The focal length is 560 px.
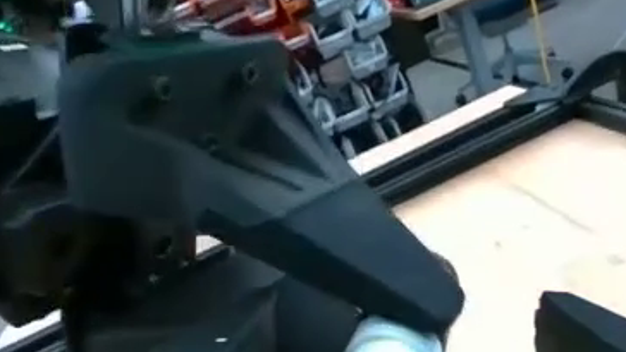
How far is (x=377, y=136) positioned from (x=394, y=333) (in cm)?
220.0

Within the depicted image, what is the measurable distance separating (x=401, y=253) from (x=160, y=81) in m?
0.057

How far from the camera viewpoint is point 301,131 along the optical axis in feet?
0.431

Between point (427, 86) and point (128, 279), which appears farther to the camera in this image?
point (427, 86)

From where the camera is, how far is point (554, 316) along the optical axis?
0.092m

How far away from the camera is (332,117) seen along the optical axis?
86.67 inches

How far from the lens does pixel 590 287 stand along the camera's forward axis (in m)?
0.356

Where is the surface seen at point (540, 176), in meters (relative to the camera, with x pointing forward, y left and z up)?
(0.510, -0.215, 0.000)

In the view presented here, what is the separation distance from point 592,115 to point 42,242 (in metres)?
0.564

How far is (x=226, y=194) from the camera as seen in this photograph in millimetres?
109

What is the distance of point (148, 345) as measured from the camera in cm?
13.2

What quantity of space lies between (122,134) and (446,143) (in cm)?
55.9

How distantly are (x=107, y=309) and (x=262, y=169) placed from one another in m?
0.058

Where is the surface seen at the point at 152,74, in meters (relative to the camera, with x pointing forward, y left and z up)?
(0.109, 0.030, 0.019)

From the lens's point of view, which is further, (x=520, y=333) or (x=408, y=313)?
(x=520, y=333)

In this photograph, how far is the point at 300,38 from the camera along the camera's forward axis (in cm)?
216.3

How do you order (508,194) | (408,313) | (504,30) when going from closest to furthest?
1. (408,313)
2. (508,194)
3. (504,30)

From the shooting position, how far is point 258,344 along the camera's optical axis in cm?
9.0

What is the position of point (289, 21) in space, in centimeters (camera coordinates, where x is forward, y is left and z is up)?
(214.4, 8.2, 57.8)

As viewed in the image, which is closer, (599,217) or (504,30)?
(599,217)

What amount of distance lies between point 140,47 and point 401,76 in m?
2.188

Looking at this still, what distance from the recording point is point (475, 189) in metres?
0.540

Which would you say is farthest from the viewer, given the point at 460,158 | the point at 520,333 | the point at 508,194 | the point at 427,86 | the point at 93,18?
the point at 427,86
